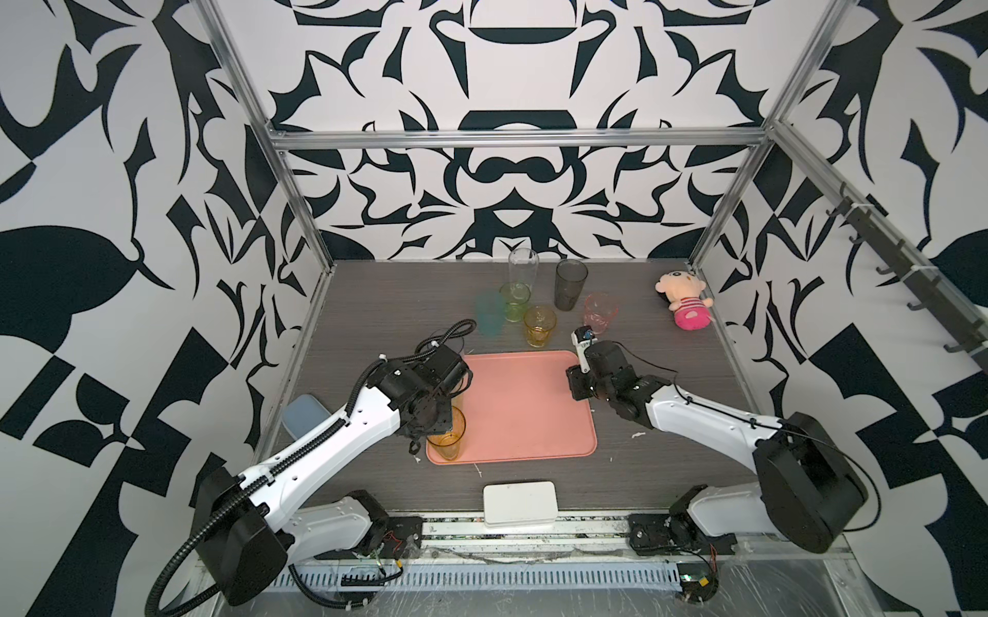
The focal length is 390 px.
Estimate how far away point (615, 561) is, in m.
0.73
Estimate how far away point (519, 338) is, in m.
1.06
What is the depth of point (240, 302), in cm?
87.4
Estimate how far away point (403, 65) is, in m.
0.84
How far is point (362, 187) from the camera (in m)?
1.08
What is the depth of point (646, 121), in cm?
94.7
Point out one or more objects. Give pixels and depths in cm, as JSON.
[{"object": "pink glass", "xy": [598, 313], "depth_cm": 110.6}, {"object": "white cable duct", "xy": [323, 578], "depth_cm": 71.6}, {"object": "teal glass", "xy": [491, 320], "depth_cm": 107.5}, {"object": "clear tall glass", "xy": [523, 262], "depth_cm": 110.4}, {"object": "green small glass", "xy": [515, 296], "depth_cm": 113.1}, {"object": "dark grey glass", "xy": [569, 281], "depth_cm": 104.8}]
